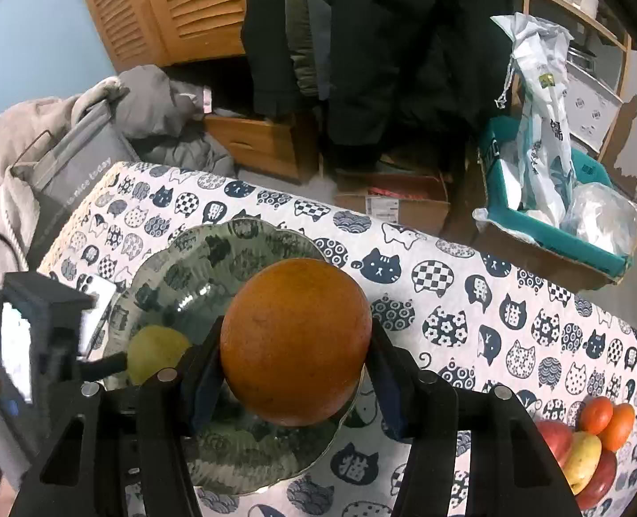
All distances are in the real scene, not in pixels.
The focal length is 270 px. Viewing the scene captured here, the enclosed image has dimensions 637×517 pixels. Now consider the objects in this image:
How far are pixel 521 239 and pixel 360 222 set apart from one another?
26.5 centimetres

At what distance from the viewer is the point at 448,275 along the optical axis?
0.232 meters

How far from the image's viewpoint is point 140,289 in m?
0.252

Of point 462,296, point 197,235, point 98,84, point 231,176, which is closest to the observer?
point 462,296

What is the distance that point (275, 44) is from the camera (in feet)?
1.224

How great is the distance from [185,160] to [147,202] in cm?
42.8

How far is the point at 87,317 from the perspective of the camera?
0.252 metres

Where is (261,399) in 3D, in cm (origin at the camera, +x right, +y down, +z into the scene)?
(-1.7, 4.4, 7.5)

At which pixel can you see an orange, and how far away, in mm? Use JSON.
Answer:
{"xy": [295, 340], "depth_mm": 75}

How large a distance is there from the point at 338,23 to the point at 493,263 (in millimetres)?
366

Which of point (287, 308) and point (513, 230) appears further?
point (513, 230)

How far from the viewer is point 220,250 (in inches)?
11.42

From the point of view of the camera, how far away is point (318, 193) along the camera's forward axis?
2.646 feet

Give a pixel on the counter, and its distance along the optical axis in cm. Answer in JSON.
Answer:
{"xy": [463, 287], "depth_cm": 22.4}

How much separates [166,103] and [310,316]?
2.397ft

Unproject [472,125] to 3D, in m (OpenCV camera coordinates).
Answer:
(0.276, -0.230, 0.384)

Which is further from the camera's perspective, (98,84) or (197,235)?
(98,84)

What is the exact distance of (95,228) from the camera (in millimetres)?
329

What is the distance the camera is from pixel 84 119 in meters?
0.300

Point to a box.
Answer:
(544, 234)
